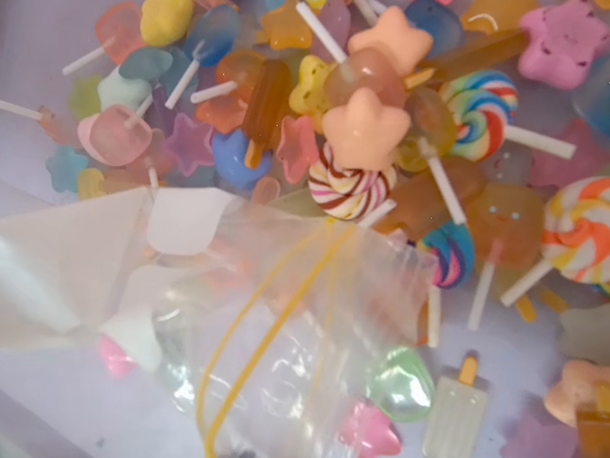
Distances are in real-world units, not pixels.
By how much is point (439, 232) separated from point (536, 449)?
6.9 cm

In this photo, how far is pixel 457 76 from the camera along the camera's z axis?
13.9 centimetres

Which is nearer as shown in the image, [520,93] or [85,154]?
[520,93]

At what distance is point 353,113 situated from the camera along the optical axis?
13.1 cm

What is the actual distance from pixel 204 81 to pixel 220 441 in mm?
120

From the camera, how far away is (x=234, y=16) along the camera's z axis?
161 millimetres

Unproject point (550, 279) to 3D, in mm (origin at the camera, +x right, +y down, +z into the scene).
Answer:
(70, 14, 145)

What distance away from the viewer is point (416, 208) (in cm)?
13.9

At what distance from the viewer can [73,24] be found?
18.7 cm

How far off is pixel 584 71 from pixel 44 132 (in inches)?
8.11

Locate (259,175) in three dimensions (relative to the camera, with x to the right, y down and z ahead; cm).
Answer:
(-1.7, -1.8, 15.9)

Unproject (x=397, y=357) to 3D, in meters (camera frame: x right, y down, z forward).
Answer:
(0.029, 0.040, 0.158)

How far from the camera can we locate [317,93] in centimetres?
14.6

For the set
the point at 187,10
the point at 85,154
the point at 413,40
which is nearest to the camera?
the point at 413,40

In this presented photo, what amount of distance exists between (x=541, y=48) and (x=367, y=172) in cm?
5.6

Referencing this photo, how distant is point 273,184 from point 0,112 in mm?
149

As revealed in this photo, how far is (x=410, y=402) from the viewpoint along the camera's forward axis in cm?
15.9

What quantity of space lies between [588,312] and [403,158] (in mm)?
66

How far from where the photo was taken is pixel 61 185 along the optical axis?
0.19 m

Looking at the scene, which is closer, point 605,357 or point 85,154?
point 605,357

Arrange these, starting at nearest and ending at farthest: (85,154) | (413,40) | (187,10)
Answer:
1. (413,40)
2. (187,10)
3. (85,154)

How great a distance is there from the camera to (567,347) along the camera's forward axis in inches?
5.83
